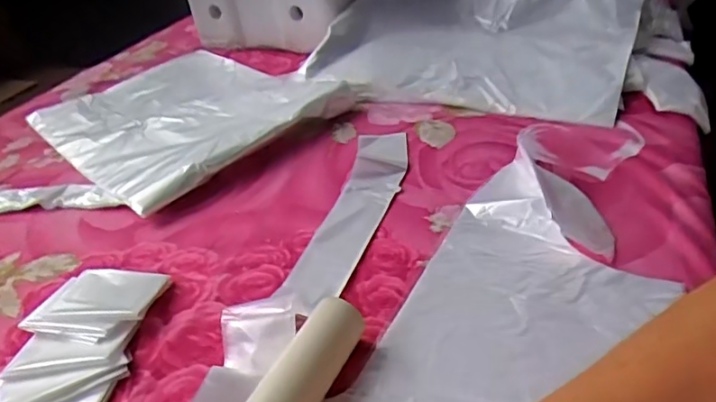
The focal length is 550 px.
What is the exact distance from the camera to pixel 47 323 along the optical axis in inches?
17.00

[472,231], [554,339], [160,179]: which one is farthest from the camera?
[160,179]

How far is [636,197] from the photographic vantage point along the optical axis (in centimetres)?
50.9

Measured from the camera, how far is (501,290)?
0.431 metres

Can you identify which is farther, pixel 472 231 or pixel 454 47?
pixel 454 47

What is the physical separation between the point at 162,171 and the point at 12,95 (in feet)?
3.401

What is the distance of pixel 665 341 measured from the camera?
27.2 cm

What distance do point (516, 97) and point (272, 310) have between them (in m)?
0.420

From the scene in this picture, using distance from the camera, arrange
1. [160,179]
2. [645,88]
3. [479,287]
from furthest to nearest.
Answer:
[645,88] > [160,179] > [479,287]

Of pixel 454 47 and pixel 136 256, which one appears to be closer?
pixel 136 256

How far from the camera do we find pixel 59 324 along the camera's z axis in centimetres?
43.1

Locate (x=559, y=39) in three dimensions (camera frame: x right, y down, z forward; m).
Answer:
(0.278, -0.223, 0.763)

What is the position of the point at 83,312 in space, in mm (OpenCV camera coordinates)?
(-217, 88, 436)

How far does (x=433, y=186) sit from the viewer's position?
0.559 meters

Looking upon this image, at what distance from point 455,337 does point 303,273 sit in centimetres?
14.3

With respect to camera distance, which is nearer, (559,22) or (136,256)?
(136,256)

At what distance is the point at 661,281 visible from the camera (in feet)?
1.361

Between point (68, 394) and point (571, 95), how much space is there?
1.917 feet

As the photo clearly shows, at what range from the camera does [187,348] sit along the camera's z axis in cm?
42.0

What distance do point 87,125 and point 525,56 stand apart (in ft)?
1.927

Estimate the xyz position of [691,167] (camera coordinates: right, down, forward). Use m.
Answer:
(0.322, -0.033, 0.534)

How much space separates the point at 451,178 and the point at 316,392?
28.1 cm

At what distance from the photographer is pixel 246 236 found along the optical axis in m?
0.517
